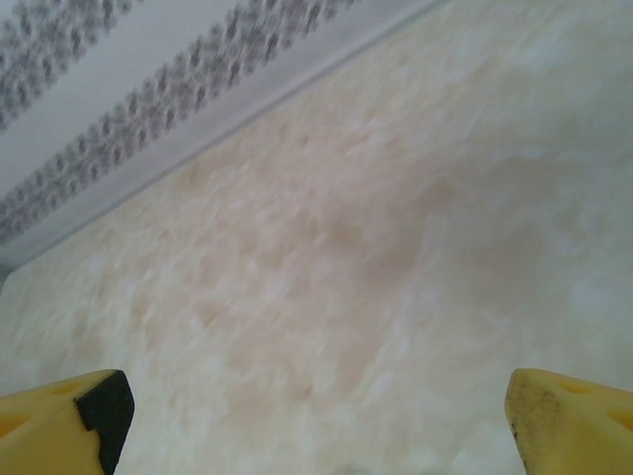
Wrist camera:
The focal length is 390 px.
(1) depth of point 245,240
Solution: 40.8 centimetres
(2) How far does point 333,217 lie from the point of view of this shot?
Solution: 35.4 centimetres
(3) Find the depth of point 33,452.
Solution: 6.4 centimetres
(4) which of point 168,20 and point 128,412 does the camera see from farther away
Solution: point 168,20
